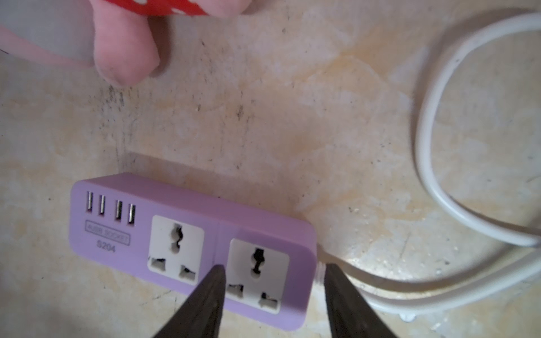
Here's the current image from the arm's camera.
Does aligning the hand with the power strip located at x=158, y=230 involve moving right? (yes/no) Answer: No
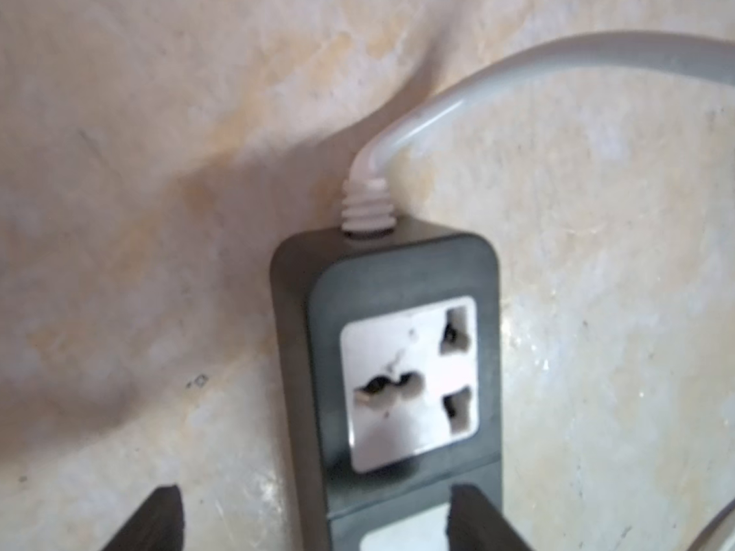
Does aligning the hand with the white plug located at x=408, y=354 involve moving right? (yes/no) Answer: Yes
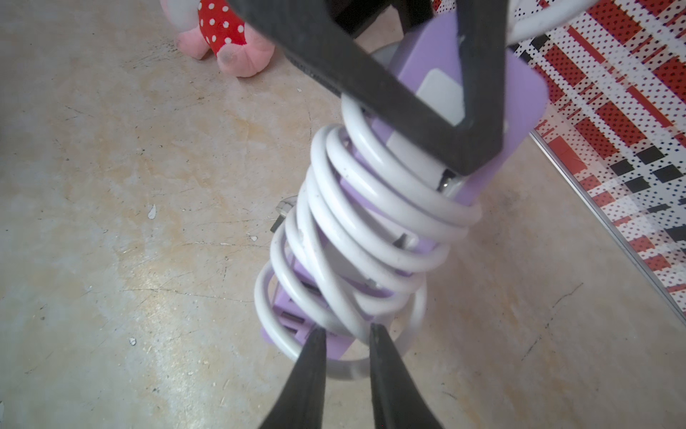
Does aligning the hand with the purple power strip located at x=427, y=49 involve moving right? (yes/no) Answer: Yes
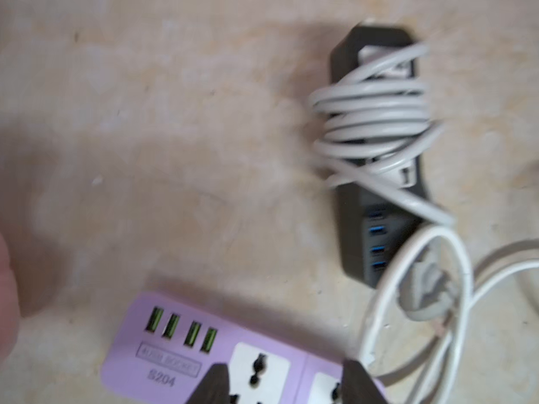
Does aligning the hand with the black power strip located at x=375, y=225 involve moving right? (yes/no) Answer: Yes
